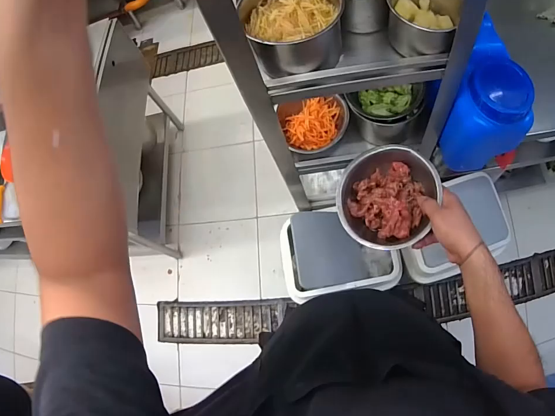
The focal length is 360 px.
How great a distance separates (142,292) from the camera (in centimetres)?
168.0

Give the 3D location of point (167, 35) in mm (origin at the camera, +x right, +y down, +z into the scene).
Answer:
(-752, -1171, 2175)

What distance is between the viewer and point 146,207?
5.040 feet

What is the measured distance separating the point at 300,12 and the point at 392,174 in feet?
1.006

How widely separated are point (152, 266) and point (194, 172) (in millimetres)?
536

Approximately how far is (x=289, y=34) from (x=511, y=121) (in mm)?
410

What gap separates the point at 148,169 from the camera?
1593mm

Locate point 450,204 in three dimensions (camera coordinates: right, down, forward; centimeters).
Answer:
(26.8, 0.0, 51.2)

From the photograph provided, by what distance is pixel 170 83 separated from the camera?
1.977 m

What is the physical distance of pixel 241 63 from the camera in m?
0.432

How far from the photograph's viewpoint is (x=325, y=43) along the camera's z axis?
471 millimetres

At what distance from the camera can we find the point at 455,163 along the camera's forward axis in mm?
684

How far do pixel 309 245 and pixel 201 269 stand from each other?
876 millimetres

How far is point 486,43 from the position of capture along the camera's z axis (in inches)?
20.47

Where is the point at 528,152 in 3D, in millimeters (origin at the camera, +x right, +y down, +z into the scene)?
(919, -168, 1064)

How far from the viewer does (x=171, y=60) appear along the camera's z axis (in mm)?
2096

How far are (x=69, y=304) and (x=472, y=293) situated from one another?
49.7 cm
